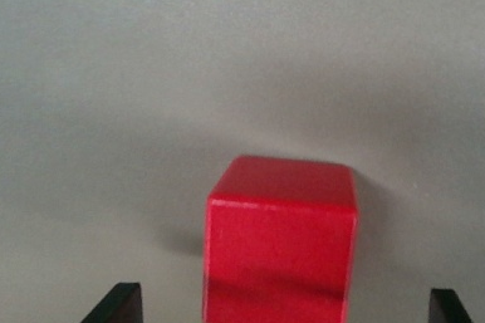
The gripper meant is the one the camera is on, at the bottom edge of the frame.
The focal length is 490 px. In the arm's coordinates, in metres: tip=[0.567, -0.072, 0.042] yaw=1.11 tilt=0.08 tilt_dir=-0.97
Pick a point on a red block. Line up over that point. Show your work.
Red block: at (278, 248)
Where the gripper would land: (286, 316)
Gap right in the image ≈ -0.001 m
Gap up in the image ≈ 0.025 m
Image right, in the arm's axes = (cos(yaw), sin(yaw)) = (cos(1.11), sin(1.11)) = (0.445, 0.896)
Image up, in the arm's axes = (-sin(yaw), cos(yaw)) = (-0.896, 0.445)
Move = gap right * image right + gap up * image up = -0.001 * (0.445, 0.896) + 0.025 * (-0.896, 0.445) = (-0.023, 0.010) m
Goal = tip + move = (0.567, -0.072) + (-0.023, 0.010) = (0.544, -0.062) m
Distance to move = sqrt((-0.023)^2 + 0.010^2) = 0.025 m
Already lined up (within 0.02 m)? 0.025 >= 0.02, so no
